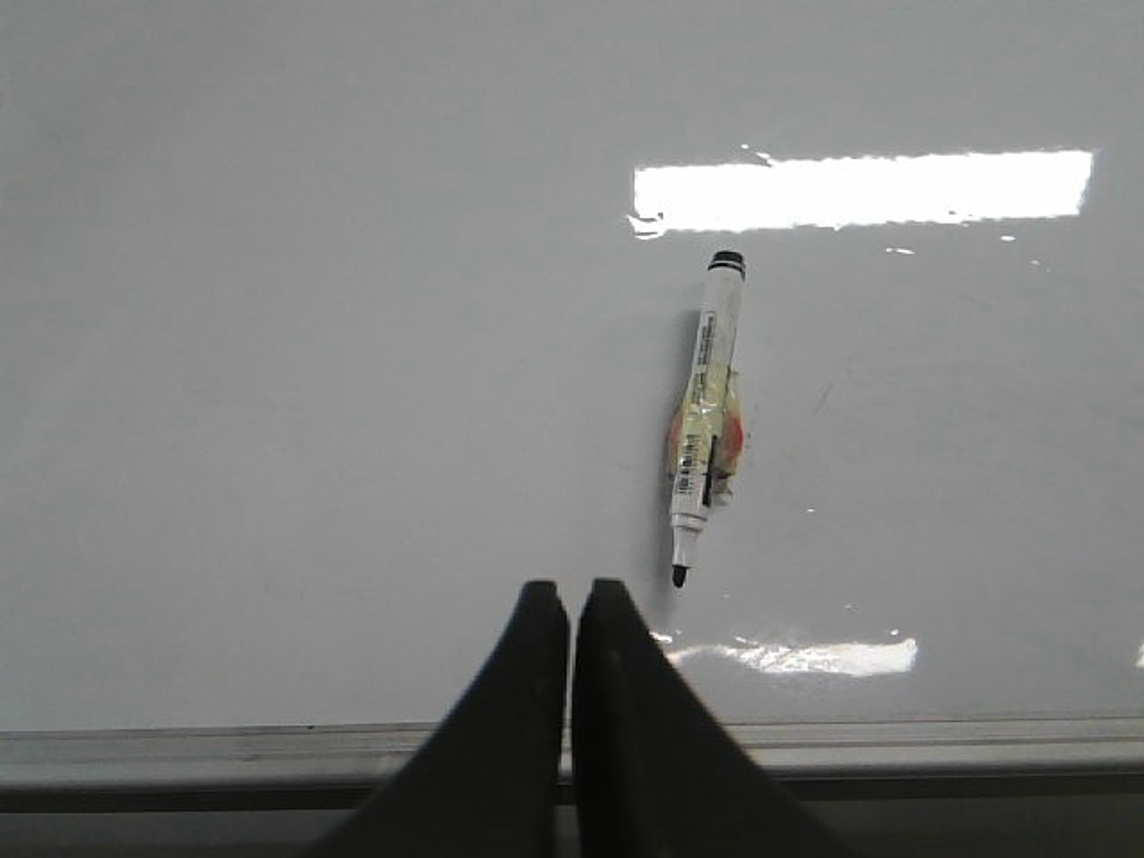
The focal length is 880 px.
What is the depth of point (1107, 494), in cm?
35.6
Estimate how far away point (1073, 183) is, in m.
0.41
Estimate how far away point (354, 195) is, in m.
0.40
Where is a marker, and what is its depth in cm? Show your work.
Pixel: (705, 397)
Opposite edges: (679, 585), (725, 250)
Size in the image = √((725 − 679)² + (585 − 250)²) = 338 px
True size ≈ 13.9 cm
Distance = focal length × true size / size in the image = 880 × 13.9 / 338 = 36.2 cm
